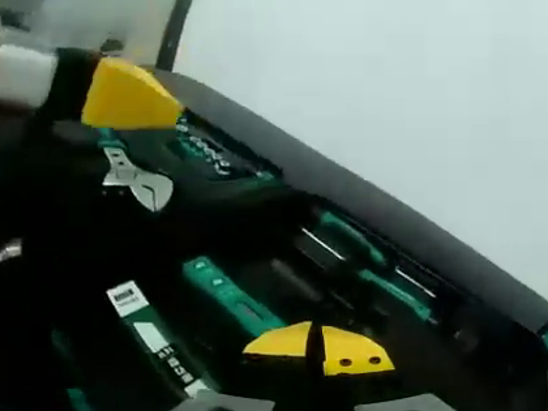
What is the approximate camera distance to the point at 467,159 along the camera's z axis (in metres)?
0.320

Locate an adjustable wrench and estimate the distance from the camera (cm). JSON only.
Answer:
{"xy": [140, 185], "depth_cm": 18.0}

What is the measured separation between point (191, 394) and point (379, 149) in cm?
42.1

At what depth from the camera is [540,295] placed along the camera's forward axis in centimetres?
25.3

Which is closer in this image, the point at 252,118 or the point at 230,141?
the point at 230,141

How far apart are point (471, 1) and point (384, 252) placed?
40.1 cm

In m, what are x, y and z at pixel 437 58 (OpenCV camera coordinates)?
(0.235, -0.223, 0.314)

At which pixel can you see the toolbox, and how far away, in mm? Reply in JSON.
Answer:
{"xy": [518, 305], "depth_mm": 203}

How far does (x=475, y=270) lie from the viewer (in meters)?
0.251

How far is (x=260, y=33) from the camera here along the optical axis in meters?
0.533

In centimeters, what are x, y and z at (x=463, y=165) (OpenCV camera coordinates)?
(27.0, -5.9, 32.5)

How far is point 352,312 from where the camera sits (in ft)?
0.475

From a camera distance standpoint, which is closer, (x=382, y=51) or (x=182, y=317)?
(x=182, y=317)

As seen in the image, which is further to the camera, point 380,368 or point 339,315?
point 339,315

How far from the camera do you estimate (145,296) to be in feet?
0.382

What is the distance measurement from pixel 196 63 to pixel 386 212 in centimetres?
68.5

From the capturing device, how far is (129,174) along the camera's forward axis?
187mm

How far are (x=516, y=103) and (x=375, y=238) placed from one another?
0.972 ft

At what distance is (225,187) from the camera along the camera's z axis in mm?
217
